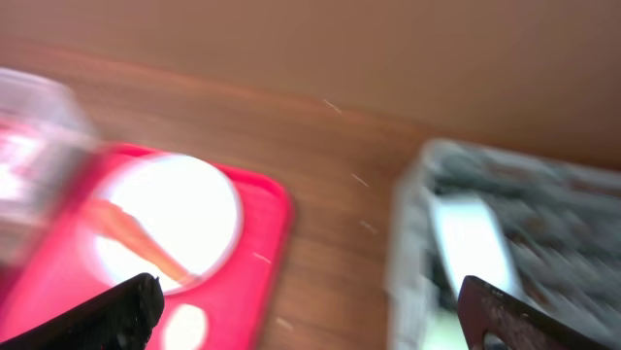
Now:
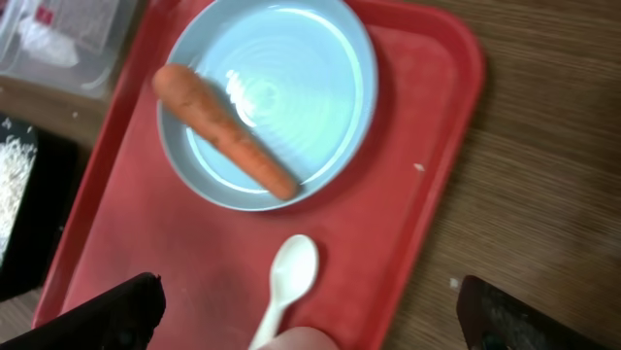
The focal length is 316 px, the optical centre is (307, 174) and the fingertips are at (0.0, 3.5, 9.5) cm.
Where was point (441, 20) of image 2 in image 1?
[268, 180]
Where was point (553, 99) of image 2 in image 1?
[326, 219]
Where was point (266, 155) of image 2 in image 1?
[169, 256]
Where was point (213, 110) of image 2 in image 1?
[132, 228]
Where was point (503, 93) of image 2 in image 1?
[304, 217]
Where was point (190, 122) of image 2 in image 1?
[116, 236]
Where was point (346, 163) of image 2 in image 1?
[223, 258]
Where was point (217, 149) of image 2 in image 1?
[136, 253]
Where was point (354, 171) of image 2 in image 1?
[228, 263]
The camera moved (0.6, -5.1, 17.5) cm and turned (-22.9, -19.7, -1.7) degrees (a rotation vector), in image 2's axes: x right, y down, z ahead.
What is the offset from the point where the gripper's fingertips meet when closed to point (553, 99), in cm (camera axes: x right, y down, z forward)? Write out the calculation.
Same point in image 1: (326, 219)
Lens distortion: small
With the camera's turn undone = (326, 219) rotated by (22.9, 19.7, 1.7) degrees = (446, 90)
Parallax in x = 446 - 553 = -107 px
Pixels from centre = 446 - 307 = 139 px
Depth = (focal length * move right - pixels from centre * move ahead) / parallax = (316 * 0.6 - 139 * 17.5) / (-107) = (189.6 - 2432.5) / (-107) = -2242.9 / (-107) = 21.0 cm
Right of the camera ~ 16.6 cm
Down from the camera ~ -5.0 cm
From the fingertips = (right, down, depth) - fingertips = (16.6, -5.0, 21.0) - (0.0, 3.5, 9.5) = (16.6, -8.5, 11.5) cm
If I closed now, would that point be between the fingertips? no
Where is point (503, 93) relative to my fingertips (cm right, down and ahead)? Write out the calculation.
Same point in image 1: (304, 217)
Lens distortion: small
With the camera's turn undone = (304, 217) rotated by (22.9, 19.7, 1.7) degrees = (420, 87)
Parallax in x = 420 - 503 = -83 px
Pixels from centre = 420 - 307 = 113 px
Depth = (focal length * move right - pixels from centre * move ahead) / parallax = (316 * 0.6 - 113 * 17.5) / (-83) = (189.6 - 1977.5) / (-83) = -1787.9 / (-83) = 21.5 cm
Right of the camera = (x - centre x) * depth / focal length = (503 - 307) * 21.5 / 316 = 13.3 cm
Down from the camera = (y - centre y) * depth / focal length = (93 - 174) * 21.5 / 316 = -5.5 cm
From the fingertips = (right, down, depth) - fingertips = (13.3, -5.5, 21.5) - (0.0, 3.5, 9.5) = (13.3, -9.0, 12.0) cm
If I closed now, would that point be between the fingertips? no
